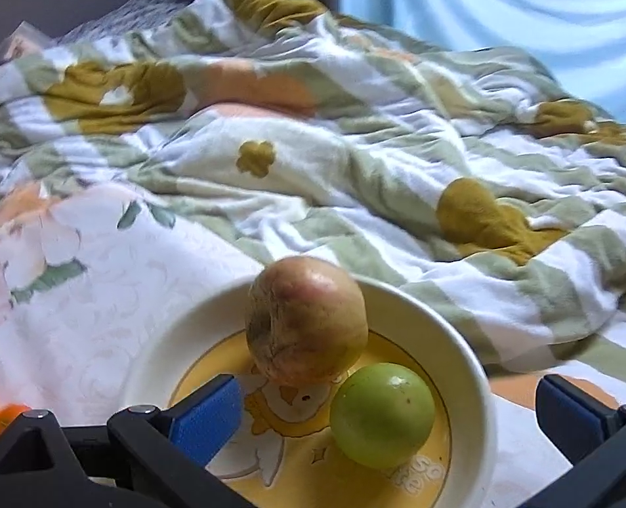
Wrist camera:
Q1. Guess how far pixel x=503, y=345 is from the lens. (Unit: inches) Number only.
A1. 18.3

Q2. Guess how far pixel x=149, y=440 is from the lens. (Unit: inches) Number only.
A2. 3.2

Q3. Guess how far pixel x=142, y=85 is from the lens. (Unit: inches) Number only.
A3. 37.3

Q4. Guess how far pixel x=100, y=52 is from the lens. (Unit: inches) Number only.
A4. 38.4

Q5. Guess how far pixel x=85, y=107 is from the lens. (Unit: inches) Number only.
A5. 35.7

